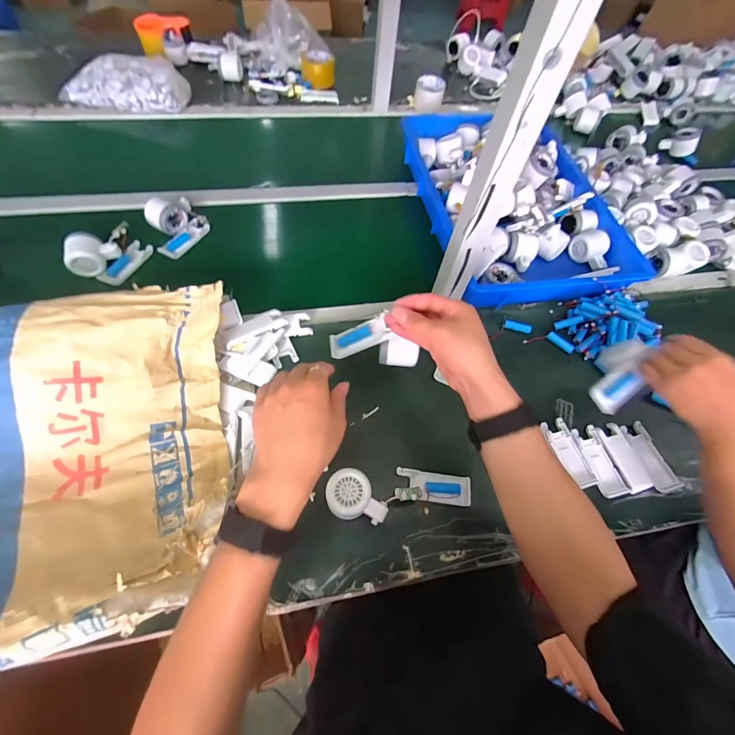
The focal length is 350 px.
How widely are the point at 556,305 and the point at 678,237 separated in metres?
0.358

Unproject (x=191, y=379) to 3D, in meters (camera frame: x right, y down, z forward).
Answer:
(-0.254, 0.017, 0.505)

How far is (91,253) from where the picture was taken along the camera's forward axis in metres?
0.633

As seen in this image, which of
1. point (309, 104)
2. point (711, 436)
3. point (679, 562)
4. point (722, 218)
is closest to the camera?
point (711, 436)

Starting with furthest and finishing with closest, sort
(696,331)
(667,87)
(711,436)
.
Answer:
(667,87), (696,331), (711,436)

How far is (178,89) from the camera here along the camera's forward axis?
91.0 centimetres

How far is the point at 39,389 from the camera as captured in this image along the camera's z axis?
407 millimetres

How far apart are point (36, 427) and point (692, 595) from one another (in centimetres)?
103.2

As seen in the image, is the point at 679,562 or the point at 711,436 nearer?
the point at 711,436

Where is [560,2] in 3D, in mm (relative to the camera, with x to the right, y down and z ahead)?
(159, -301, 288)

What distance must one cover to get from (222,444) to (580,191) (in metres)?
0.905

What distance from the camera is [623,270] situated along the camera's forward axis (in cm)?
69.7

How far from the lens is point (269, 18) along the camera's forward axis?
3.403ft

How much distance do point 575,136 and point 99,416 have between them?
4.709 ft

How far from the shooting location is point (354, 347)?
1.586ft

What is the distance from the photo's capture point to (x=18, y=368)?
39.4 centimetres

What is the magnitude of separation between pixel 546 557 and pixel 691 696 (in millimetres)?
126

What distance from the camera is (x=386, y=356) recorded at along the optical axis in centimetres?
48.6

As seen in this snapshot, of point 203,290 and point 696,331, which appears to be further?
point 696,331

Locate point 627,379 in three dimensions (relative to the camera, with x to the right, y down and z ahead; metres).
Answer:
(0.372, 0.017, 0.500)

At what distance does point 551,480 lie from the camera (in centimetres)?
34.3

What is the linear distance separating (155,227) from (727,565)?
1.009 metres

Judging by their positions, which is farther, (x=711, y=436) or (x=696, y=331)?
(x=696, y=331)
